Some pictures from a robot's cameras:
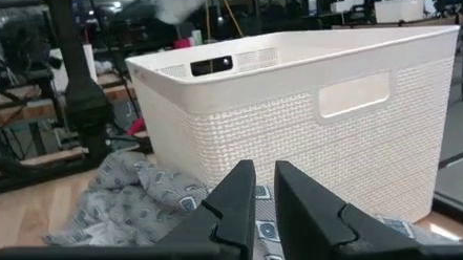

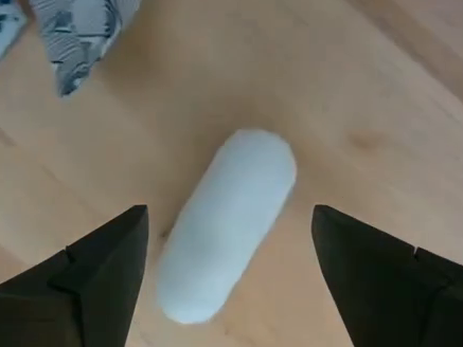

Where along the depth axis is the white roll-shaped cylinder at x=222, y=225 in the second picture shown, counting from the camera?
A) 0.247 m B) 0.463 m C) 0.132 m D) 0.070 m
C
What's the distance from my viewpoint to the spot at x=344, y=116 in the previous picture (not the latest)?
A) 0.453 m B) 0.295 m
B
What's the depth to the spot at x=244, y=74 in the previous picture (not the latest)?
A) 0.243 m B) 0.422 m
A
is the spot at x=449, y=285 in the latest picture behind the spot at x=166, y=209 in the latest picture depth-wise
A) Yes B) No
B
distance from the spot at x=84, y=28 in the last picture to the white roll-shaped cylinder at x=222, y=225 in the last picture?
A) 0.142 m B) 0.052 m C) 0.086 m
C
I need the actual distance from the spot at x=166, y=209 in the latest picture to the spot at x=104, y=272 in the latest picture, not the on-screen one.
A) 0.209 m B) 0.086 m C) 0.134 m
B
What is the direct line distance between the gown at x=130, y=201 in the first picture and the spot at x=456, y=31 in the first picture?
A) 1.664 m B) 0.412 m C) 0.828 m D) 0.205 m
B
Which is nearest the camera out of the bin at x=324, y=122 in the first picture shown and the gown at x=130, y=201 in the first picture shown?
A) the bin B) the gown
A
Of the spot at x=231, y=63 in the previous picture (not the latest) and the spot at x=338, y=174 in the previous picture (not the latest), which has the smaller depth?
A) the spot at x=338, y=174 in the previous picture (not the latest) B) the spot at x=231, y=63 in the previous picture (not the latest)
A
